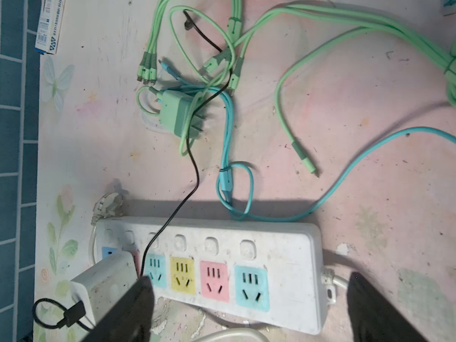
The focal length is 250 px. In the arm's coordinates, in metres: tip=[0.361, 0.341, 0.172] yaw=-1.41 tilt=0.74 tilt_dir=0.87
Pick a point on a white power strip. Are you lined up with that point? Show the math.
White power strip: pixel (241, 268)
Spot straight below the gripper: (332, 213)
Gap right in the picture ~ -0.077 m
Gap up in the picture ~ -0.050 m
Picture right, in the arm's axes = (cos(yaw), sin(yaw)) = (cos(-1.41), sin(-1.41)) = (0.160, -0.987)
Picture up, in the arm's axes = (-sin(yaw), cos(yaw)) = (0.987, 0.160)
Move = gap right * picture right + gap up * picture up = -0.077 * (0.160, -0.987) + (-0.050) * (0.987, 0.160) = (-0.062, 0.068) m
New position = tip + move = (0.361, 0.341) + (-0.062, 0.068) = (0.299, 0.409) m
Distance to move = sqrt((-0.062)**2 + 0.068**2) = 0.092 m
Lined up (within 0.02 m)? 0.092 >= 0.02, so no
